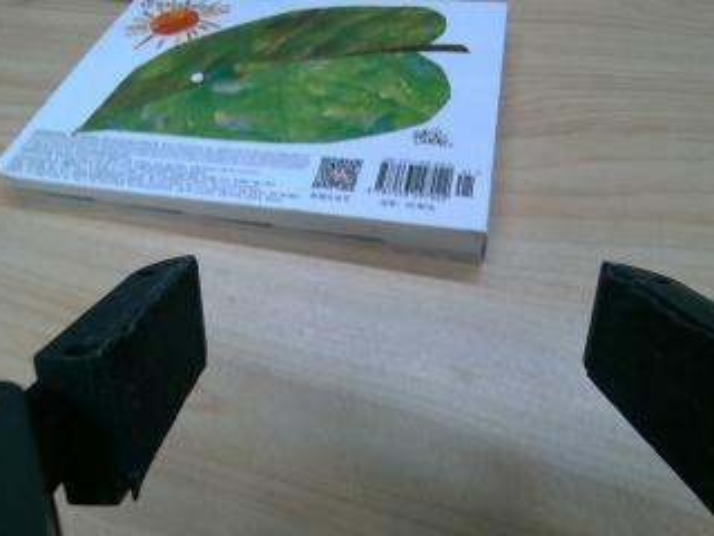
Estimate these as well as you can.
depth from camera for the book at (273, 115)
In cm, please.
Approximately 18.4 centimeters.
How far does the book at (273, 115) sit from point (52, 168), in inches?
Roughly 3.4 inches.
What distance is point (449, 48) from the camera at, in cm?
Roughly 19.7 centimeters.
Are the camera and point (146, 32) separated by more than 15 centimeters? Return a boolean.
true
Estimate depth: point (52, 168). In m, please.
Its depth is about 0.180 meters.
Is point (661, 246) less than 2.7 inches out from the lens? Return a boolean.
false
